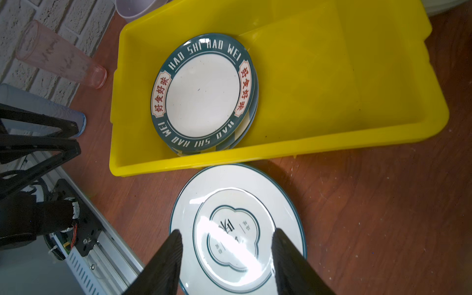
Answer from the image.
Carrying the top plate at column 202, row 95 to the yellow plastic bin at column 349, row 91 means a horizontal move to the right in the frame.
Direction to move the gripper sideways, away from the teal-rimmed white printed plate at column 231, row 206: left.
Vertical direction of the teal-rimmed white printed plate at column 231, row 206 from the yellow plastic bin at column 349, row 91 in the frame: down
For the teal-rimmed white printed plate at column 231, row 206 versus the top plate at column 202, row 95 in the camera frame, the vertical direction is down.
